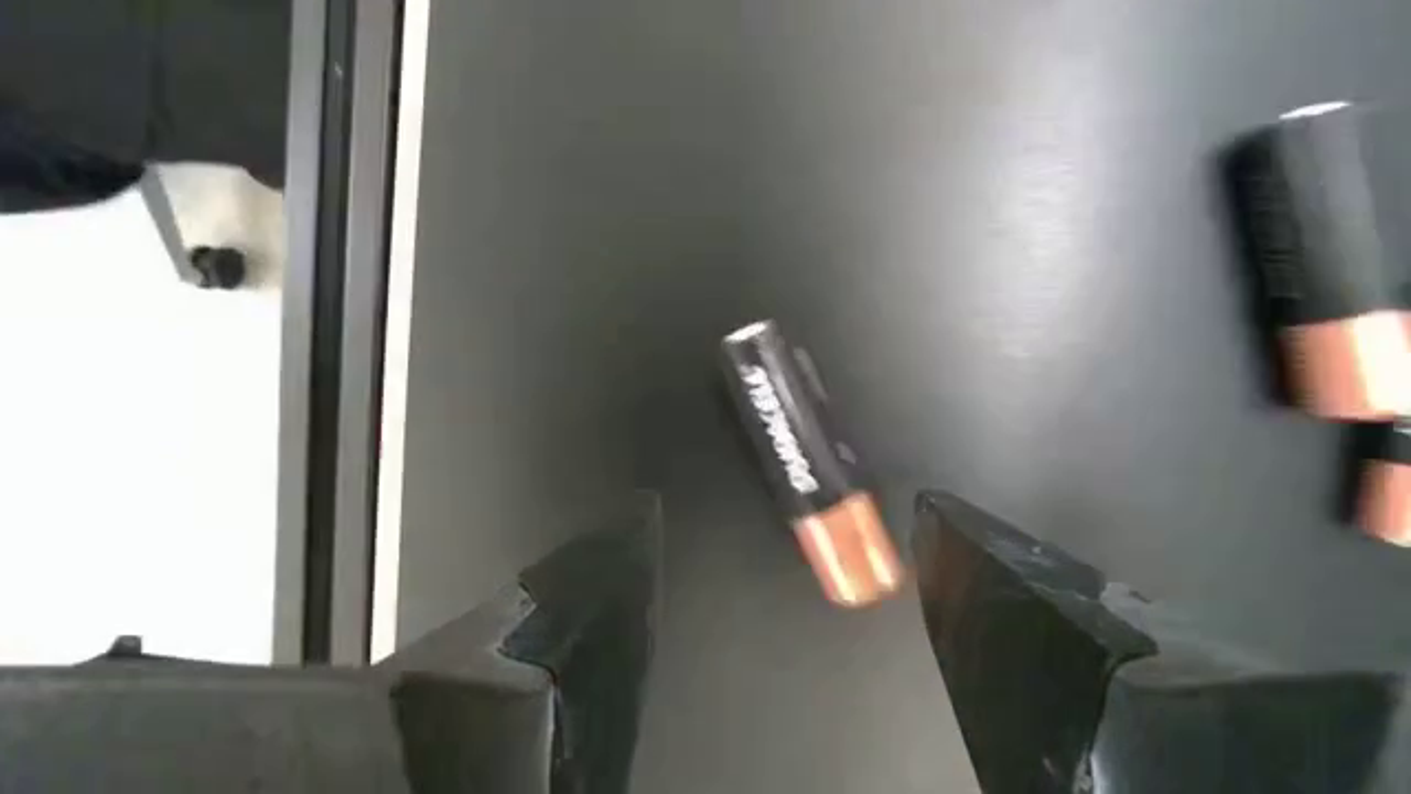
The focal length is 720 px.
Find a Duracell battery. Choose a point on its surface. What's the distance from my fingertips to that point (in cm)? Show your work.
Where the fingertips would meet: pixel (785, 524), depth ~ 10.9 cm
Duracell battery: pixel (810, 462), depth ~ 13.9 cm
Forward = object depth - fingertip depth = 13.9 - 10.9 = 3.0 cm
Right of the fingertips ~ 0.8 cm
Down from the fingertips ~ -0.7 cm
Straight-line distance = sqrt(forward**2 + right**2 + down**2) = sqrt(3.0**2 + 0.8**2 + (-0.7)**2) = 3.2 cm
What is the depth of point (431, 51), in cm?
13.9
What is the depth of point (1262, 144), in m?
0.125
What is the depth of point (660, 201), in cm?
13.7
